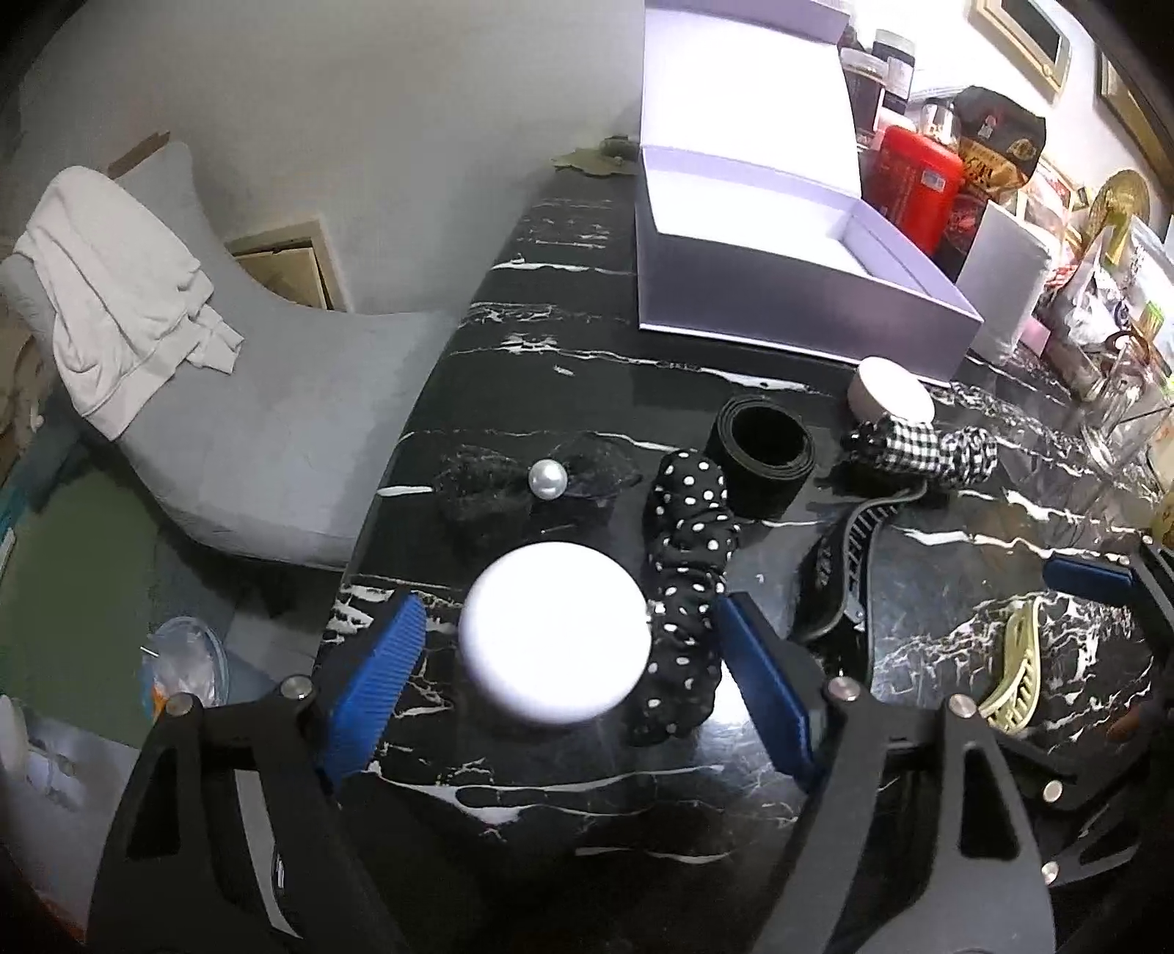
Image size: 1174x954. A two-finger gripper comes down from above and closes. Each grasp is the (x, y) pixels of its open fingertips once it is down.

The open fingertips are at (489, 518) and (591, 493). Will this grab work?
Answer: No

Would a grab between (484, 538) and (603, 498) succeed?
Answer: No

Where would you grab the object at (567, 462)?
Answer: [[423, 559], [648, 467]]

